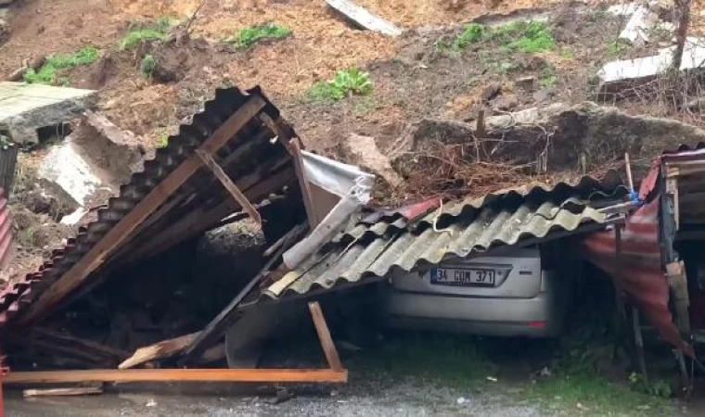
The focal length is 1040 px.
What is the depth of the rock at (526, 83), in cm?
1091.4
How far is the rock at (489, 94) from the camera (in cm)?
1075.0
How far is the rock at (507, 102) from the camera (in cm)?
1028.9
